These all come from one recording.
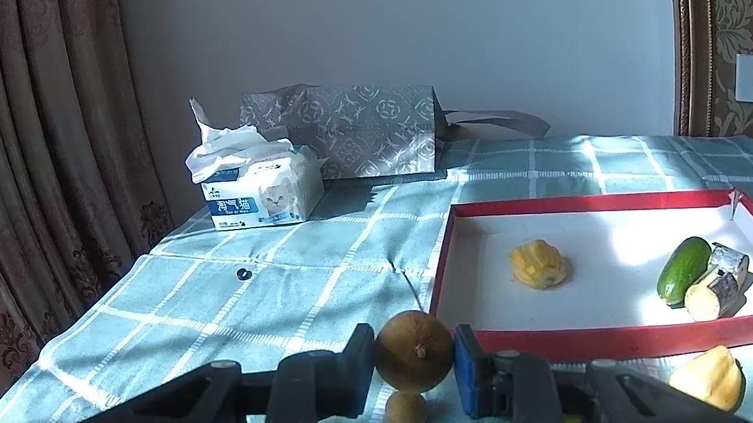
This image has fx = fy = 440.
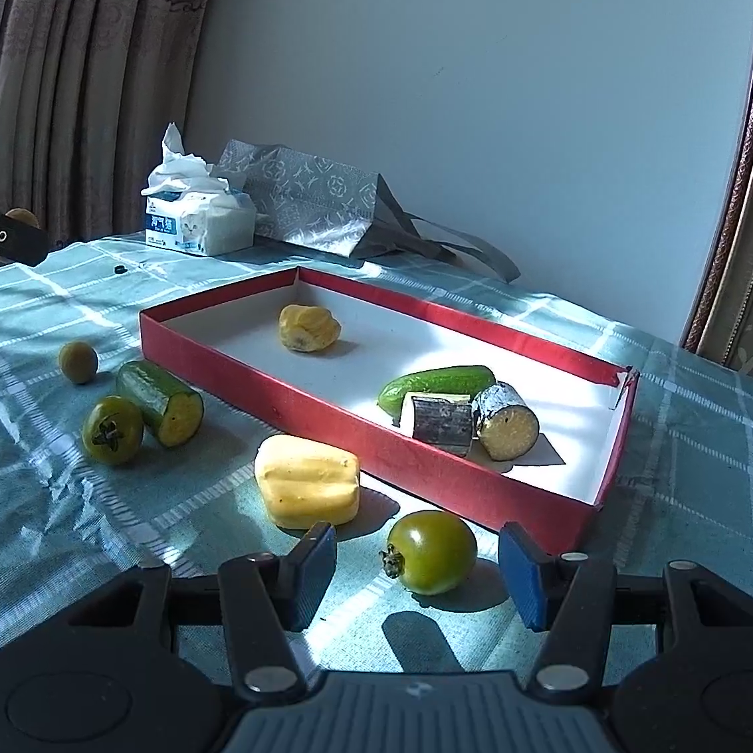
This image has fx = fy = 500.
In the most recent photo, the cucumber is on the left.
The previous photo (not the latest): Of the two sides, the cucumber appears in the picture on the right.
